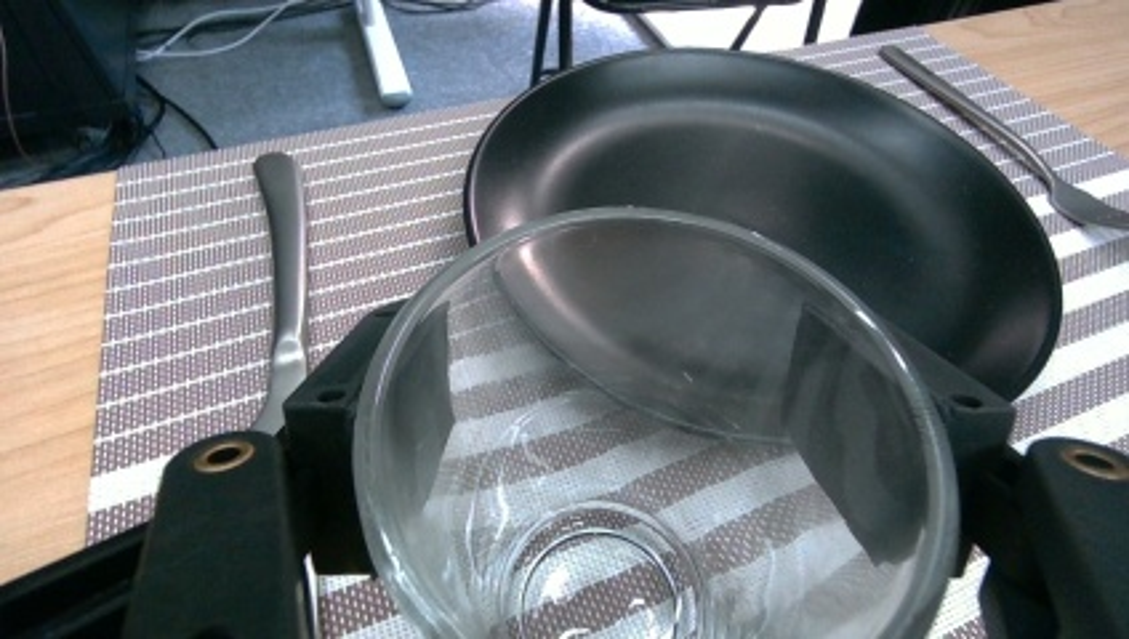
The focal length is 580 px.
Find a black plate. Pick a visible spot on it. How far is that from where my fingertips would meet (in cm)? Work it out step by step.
Where the fingertips would meet: pixel (616, 352), depth ≈ 11.2 cm
Black plate: pixel (749, 139), depth ≈ 26.2 cm
Ahead = object depth − fingertip depth = 26.2 − 11.2 = 15.0 cm
Right of the fingertips ≈ 7.5 cm
Down from the fingertips ≈ -8.8 cm
Straight-line distance = √(ahead² + right² + down²) = √(15.0² + 7.5² + (-8.8)²) = 18.9 cm
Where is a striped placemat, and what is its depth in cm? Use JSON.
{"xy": [185, 342], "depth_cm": 19.7}
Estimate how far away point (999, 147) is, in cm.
28.7
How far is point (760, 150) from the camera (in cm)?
25.8
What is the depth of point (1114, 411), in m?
0.196
